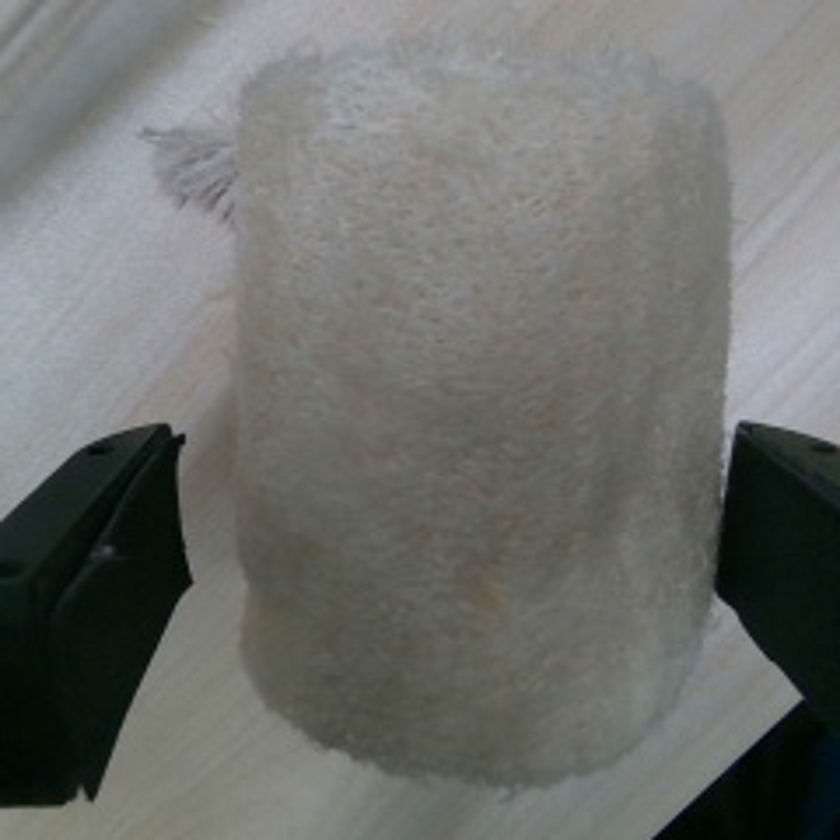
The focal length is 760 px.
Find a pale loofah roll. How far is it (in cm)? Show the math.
Position in the image: (474, 435)
Edges: (444, 54), (444, 775)
Apparent size = 775 - 54 = 721 px
Real size ≈ 6.4 cm
Distance from the camera = focal length · real size / apparent size = 760 · 6.4 / 721 = 6.7 cm
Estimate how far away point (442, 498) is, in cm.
6.7
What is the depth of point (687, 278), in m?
0.067
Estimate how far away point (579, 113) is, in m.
0.060
